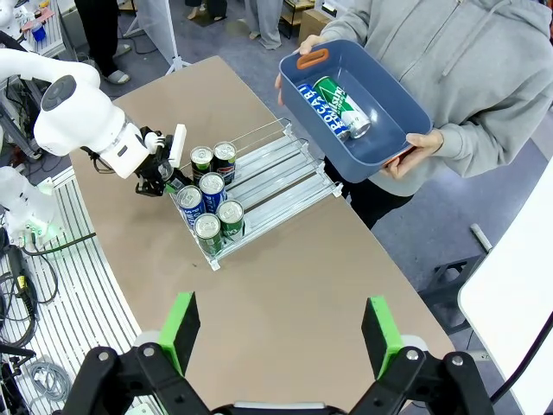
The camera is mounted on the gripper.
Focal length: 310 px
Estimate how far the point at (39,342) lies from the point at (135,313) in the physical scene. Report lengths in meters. 0.419m
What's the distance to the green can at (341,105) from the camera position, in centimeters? Around 61.3cm.
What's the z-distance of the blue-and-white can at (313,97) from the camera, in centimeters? The blue-and-white can at (313,97) sits about 61.2cm away.
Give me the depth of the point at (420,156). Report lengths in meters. The point at (420,156) sits about 0.533m away.
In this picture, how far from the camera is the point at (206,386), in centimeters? It's roughly 59.3cm from the lens.
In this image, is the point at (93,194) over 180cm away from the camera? no
